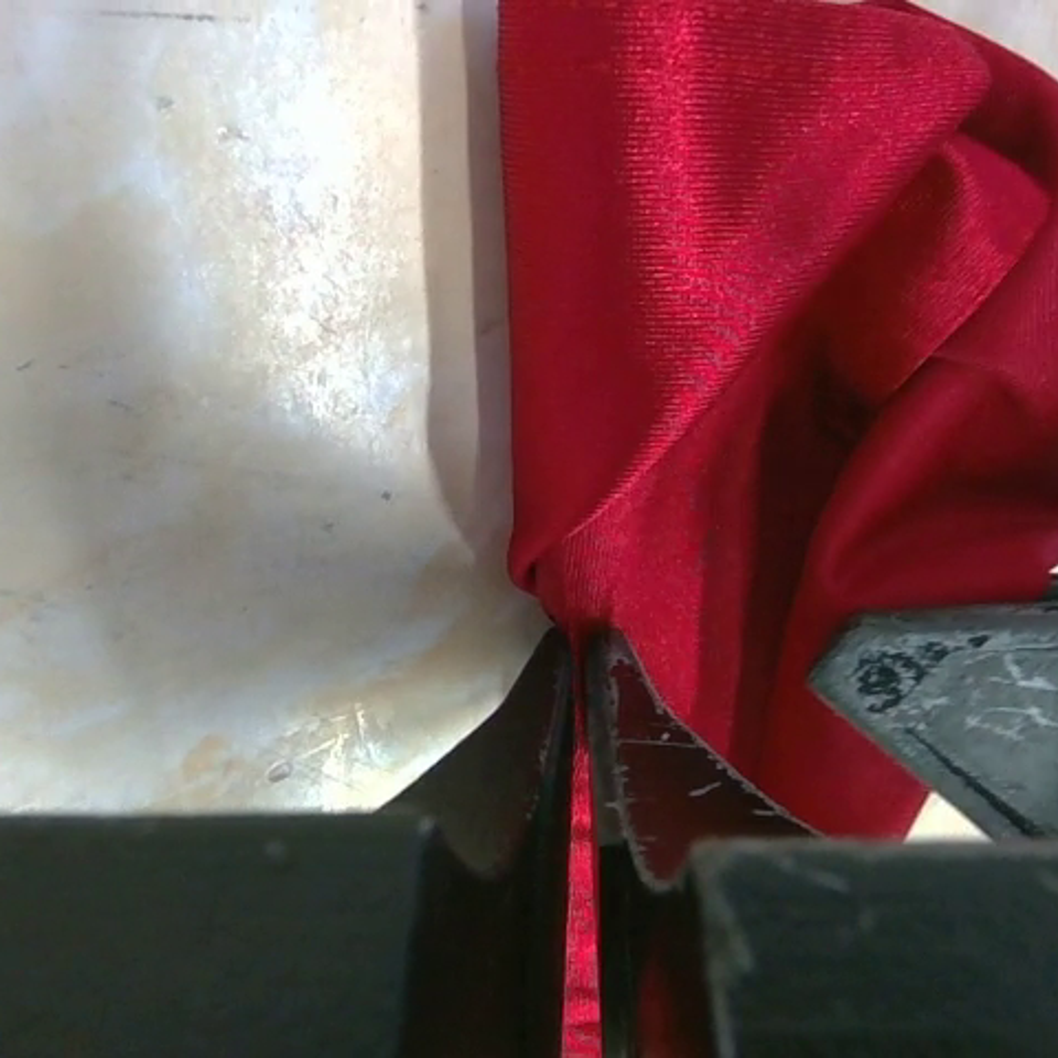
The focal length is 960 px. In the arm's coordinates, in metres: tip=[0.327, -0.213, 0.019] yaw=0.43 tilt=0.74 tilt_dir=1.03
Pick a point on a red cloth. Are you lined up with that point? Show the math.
Red cloth: pixel (836, 221)
Where the gripper would land if lowered straight down: (564, 639)
Error right in the picture ≈ 0.022 m
Error up in the picture ≈ 0.066 m
Picture right, in the arm's axes = (cos(yaw), sin(yaw)) = (cos(0.43), sin(0.43)) = (0.909, 0.417)
Picture up, in the arm's axes = (-sin(yaw), cos(yaw)) = (-0.417, 0.909)
Move = error right × picture right + error up × picture up = 0.022 × (0.909, 0.417) + 0.066 × (-0.417, 0.909) = (-0.008, 0.069) m
New position = tip + move = (0.327, -0.213) + (-0.008, 0.069) = (0.319, -0.144) m
Distance to move = √((-0.008)² + 0.069²) = 0.069 m
Lined up (within 0.02 m)? 0.069 ≥ 0.02, so no
